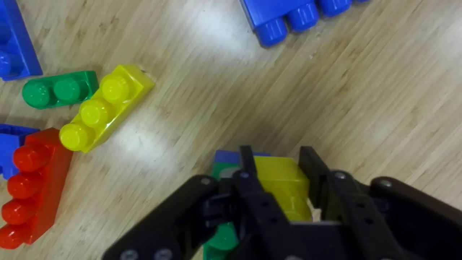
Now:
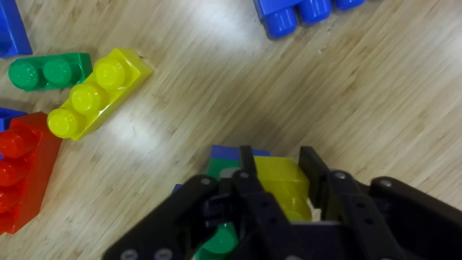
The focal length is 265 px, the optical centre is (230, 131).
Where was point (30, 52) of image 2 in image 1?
[41, 73]
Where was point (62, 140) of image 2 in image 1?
[74, 152]
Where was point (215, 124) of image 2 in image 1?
[216, 130]
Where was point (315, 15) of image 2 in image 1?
[303, 23]
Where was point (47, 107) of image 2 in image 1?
[58, 122]
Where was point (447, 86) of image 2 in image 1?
[436, 81]
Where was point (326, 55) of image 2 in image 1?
[318, 59]
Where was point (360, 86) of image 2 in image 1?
[352, 87]
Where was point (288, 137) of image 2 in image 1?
[286, 139]
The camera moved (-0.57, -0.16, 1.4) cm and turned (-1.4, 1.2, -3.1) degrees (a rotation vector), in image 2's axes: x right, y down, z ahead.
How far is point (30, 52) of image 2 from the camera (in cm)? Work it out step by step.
In image 1: (41, 73)
Lens distortion: small
Corrected for the turn = (41, 73) rotated by (1.4, -1.2, 3.1) degrees = (35, 55)
Disparity in x = 35 - 30 = 5 px, too small to triangulate
Depth: about 26.4 cm
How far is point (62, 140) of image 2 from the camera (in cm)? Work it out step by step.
In image 1: (74, 152)
Lens distortion: small
Corrected for the turn = (74, 152) rotated by (1.4, -1.2, 3.1) degrees = (66, 137)
Disparity in x = 66 - 62 = 4 px, too small to triangulate
Depth: about 29.2 cm
